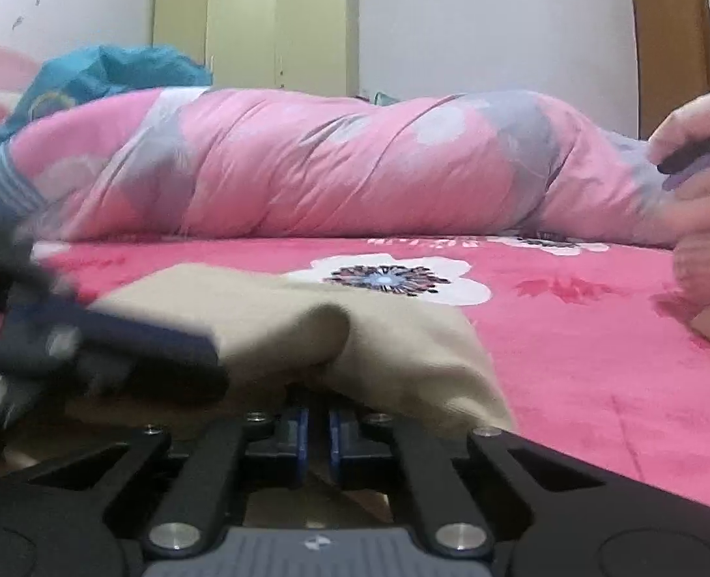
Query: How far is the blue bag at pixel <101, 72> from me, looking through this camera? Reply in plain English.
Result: From the viewpoint of this photo, the blue bag at pixel <101, 72> is 86.8 centimeters away.
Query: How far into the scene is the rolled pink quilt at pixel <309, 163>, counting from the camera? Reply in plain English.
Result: The picture puts the rolled pink quilt at pixel <309, 163> at a depth of 73.1 centimeters.
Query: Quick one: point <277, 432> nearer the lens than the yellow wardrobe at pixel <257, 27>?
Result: yes
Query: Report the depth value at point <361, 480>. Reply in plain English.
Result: Point <361, 480> has a depth from the camera of 9.7 centimeters.
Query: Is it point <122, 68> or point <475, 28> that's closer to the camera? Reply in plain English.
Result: Comparing how far point <122, 68> and point <475, 28> are from the camera, the nearer is point <122, 68>.
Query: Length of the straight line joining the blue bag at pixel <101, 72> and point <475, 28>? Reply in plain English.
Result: The blue bag at pixel <101, 72> and point <475, 28> sit about 213.1 centimeters from each other.
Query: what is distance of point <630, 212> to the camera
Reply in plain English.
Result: Along the camera's viewing axis, point <630, 212> is 80.7 centimeters out.
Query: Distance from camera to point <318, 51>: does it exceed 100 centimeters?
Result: yes
